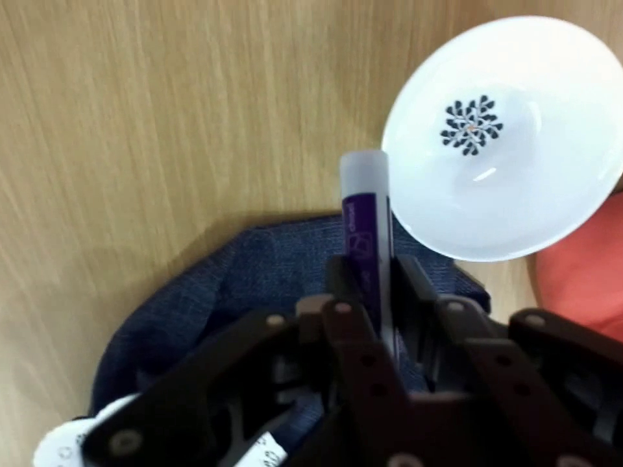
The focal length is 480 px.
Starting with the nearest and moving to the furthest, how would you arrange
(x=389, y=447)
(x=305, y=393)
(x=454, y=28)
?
(x=389, y=447)
(x=305, y=393)
(x=454, y=28)

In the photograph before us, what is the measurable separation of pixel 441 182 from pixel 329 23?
13.3 cm

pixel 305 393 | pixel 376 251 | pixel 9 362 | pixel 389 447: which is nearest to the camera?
pixel 389 447

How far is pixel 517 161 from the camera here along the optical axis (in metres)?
0.35

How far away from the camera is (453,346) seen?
0.370 ft

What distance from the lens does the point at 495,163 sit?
0.35 meters

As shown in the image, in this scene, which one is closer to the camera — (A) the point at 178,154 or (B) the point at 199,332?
(A) the point at 178,154

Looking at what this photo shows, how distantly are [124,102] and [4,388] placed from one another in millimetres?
310

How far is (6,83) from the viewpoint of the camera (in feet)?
1.02

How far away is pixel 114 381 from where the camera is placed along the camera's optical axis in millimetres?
381

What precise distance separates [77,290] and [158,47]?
21.3 centimetres

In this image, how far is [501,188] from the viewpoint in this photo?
348 millimetres

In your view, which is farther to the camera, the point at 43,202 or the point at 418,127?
the point at 43,202

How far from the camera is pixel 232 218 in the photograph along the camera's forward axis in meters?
0.37

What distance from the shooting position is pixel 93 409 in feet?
1.26

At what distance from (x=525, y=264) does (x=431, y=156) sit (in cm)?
12.8

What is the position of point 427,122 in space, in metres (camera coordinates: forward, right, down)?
(0.327, 0.078, -0.075)

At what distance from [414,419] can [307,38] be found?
284 mm

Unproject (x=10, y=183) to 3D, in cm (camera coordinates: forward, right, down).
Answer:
(34.4, -22.5, -3.7)

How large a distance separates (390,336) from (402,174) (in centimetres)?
17.1

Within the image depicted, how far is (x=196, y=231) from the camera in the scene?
372 mm

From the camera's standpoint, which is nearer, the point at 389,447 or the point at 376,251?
the point at 389,447

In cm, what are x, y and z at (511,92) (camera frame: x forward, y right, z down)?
(32.8, 13.4, -9.5)
